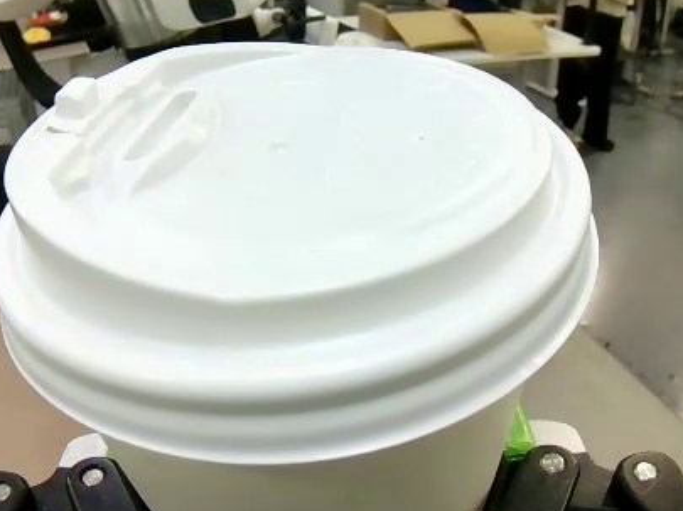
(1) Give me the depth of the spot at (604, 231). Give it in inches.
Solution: approx. 100.7 in
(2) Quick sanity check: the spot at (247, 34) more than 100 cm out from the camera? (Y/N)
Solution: N
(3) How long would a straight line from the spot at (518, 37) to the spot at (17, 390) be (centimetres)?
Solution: approx. 163.8 cm
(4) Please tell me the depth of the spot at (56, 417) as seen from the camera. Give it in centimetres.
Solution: approx. 58.0 cm
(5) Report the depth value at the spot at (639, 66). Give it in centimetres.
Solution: approx. 480.7 cm
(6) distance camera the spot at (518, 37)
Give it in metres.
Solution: approx. 1.718 m
